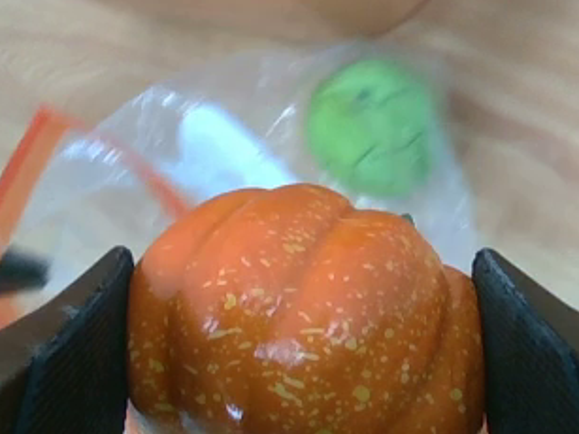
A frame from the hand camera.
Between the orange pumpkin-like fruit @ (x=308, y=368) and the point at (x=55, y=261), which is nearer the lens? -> The orange pumpkin-like fruit @ (x=308, y=368)
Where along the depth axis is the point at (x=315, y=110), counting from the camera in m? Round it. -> 0.35 metres
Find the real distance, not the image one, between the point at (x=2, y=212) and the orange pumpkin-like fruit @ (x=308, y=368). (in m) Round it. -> 0.18 metres
